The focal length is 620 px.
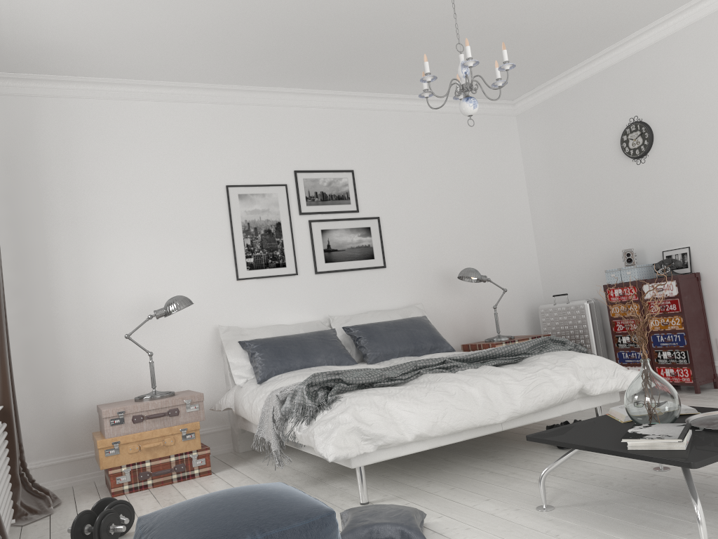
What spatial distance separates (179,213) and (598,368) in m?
3.35

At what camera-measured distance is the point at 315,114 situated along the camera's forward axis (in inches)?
225

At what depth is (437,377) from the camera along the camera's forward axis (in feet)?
11.6

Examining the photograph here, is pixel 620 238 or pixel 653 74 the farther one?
pixel 620 238

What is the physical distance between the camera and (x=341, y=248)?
5658 millimetres

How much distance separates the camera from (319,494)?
3.39m

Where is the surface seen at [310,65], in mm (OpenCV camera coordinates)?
(-401, -1676, 5116)

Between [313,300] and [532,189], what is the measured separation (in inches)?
110

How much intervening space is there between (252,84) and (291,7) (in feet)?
4.27

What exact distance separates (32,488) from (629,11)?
5.42m

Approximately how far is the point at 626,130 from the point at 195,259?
3908mm

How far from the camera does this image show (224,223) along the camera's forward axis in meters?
5.21

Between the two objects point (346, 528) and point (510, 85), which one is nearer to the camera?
point (346, 528)

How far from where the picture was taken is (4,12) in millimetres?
3763

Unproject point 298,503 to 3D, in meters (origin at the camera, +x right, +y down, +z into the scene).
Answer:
(-0.18, 0.71, 1.88)

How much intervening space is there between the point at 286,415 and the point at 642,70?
168 inches

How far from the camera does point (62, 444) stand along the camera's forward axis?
14.7ft

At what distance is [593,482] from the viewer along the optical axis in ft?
9.74

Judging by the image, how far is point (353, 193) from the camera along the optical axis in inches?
228

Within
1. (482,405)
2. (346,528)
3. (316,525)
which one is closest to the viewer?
(316,525)

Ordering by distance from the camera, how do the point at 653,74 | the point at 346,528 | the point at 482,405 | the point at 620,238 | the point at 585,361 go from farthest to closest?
the point at 620,238 → the point at 653,74 → the point at 585,361 → the point at 482,405 → the point at 346,528

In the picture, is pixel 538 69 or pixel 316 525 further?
pixel 538 69

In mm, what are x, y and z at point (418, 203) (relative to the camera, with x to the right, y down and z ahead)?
(588, -643, 6102)
